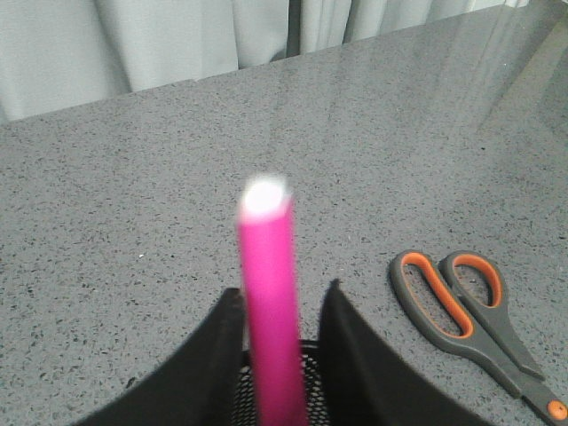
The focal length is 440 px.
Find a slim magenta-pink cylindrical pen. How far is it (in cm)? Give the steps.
Pixel: (264, 206)
Opposite edges: (246, 303), (295, 300)
Size in pixels = sqrt((295 - 246)**2 + (303 - 300)**2) = 49 px
Actual size ~ 1.2 cm
Depth = focal length * actual size / size in pixels = 440 * 1.2 / 49 = 10.8 cm
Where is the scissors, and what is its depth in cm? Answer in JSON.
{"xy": [488, 341], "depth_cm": 26.4}
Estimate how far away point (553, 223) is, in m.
0.372
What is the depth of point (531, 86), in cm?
58.1
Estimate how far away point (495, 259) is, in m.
0.331
